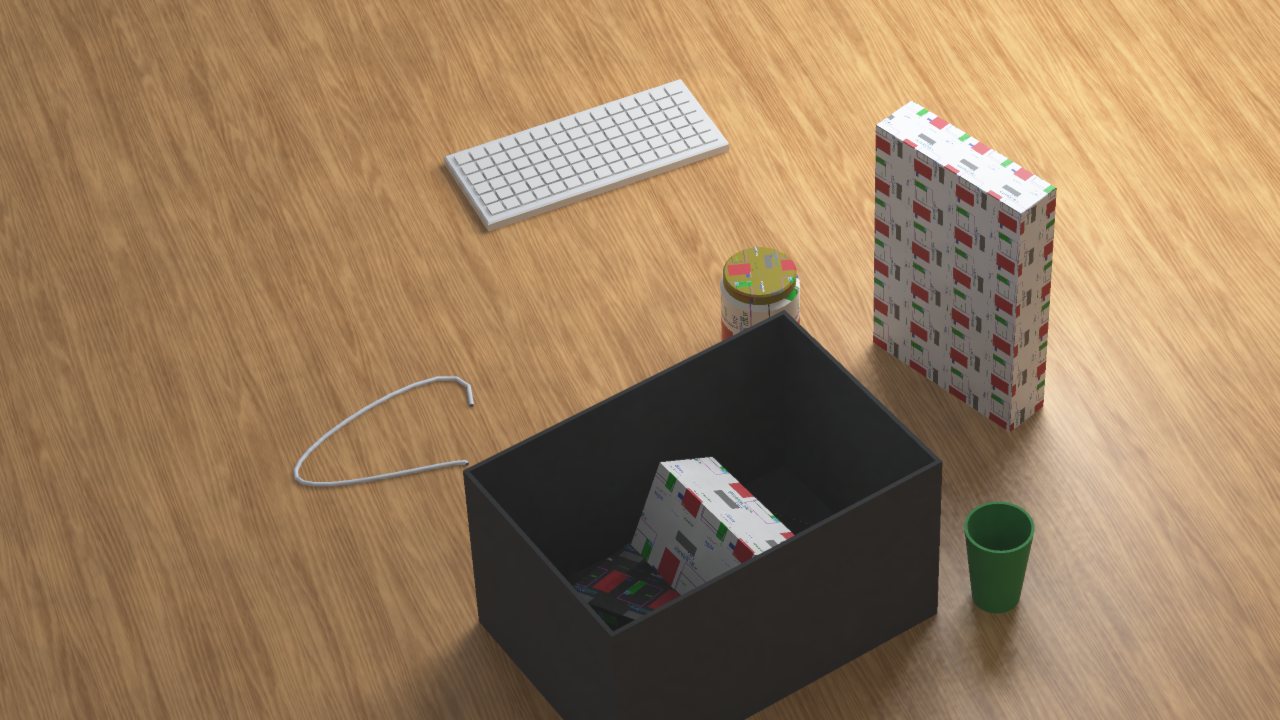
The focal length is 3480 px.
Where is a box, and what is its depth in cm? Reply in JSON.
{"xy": [702, 523], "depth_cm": 337.1}
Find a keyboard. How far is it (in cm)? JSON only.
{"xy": [585, 154], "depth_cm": 398.2}
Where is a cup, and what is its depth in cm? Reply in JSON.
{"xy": [998, 554], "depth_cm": 341.0}
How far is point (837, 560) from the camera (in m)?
3.331
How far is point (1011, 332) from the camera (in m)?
3.566
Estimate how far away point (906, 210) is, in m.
3.590
